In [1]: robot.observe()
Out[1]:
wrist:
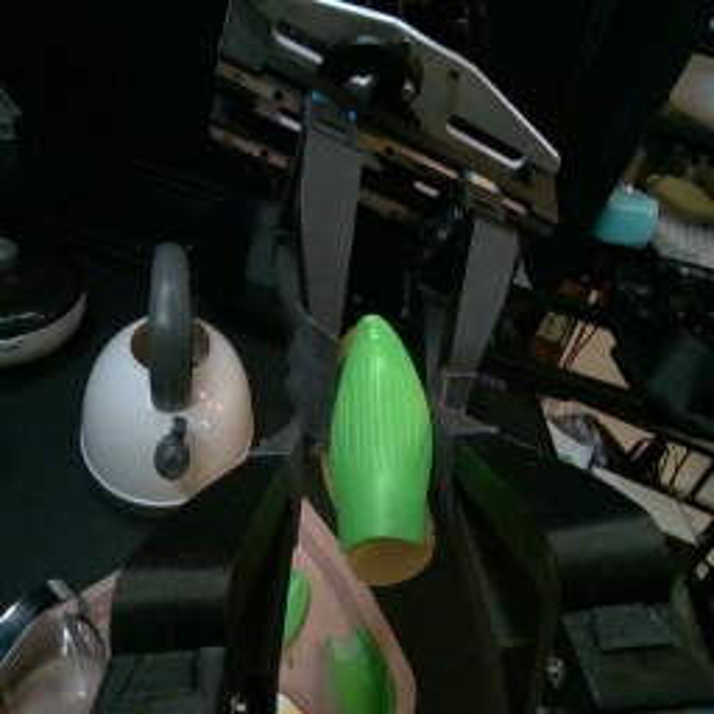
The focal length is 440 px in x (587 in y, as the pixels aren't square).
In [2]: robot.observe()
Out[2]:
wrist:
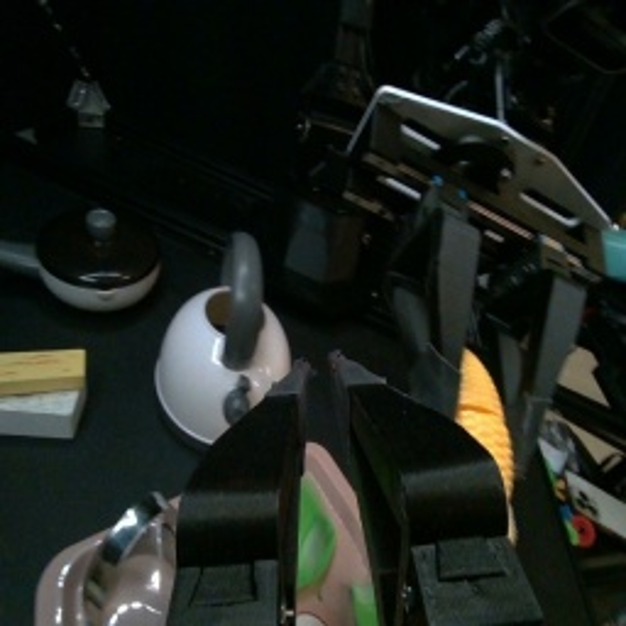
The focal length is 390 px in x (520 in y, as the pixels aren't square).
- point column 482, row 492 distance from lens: 0.071 metres
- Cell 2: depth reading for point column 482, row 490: 0.072 metres
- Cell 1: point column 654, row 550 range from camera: 0.072 metres
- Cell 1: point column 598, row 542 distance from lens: 0.072 metres
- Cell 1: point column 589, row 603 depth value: 0.072 metres
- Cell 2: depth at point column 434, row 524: 0.071 metres
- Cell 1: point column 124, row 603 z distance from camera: 0.069 metres
